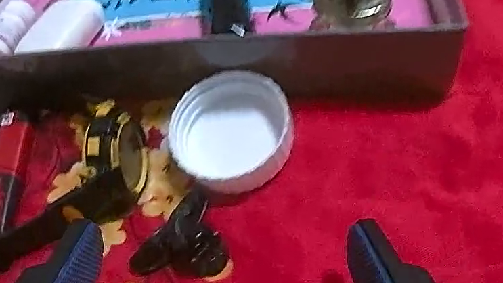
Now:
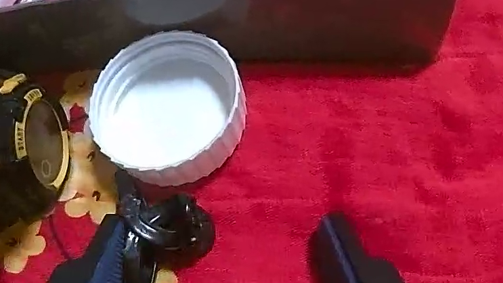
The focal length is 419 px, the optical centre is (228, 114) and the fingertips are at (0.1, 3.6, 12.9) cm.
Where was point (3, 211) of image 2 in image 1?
[92, 210]
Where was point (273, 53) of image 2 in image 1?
[315, 89]
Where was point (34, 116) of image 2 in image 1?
[123, 135]
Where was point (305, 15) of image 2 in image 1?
[341, 62]
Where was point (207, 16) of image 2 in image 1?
[263, 60]
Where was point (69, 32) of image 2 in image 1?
[145, 67]
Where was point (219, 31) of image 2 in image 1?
[273, 71]
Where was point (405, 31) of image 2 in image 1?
[420, 76]
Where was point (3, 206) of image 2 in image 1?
[93, 206]
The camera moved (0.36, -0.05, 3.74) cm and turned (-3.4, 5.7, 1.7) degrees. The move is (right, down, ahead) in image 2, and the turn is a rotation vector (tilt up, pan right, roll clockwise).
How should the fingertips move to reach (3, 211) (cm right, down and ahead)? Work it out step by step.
In image 1: (92, 210)
Lens distortion: too large to triangulate
Depth ~ 11.9 cm
Right of the camera ~ -7.3 cm
Down from the camera ~ 3.1 cm
Offset = (right, down, depth) - fingertips = (-7.3, 3.1, 11.9) - (0.1, 3.6, 12.9) = (-7.4, -0.5, -1.0) cm
Would closing now pinch that exact spot? no
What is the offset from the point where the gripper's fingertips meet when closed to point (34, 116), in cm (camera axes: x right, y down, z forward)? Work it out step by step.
In image 1: (123, 135)
Lens distortion: too large to triangulate
Depth ~ 12.4 cm
Right of the camera ~ -6.2 cm
Down from the camera ~ 0.1 cm
Offset = (right, down, depth) - fingertips = (-6.2, 0.1, 12.4) - (0.1, 3.6, 12.9) = (-6.3, -3.5, -0.5) cm
Would closing now pinch that exact spot? no
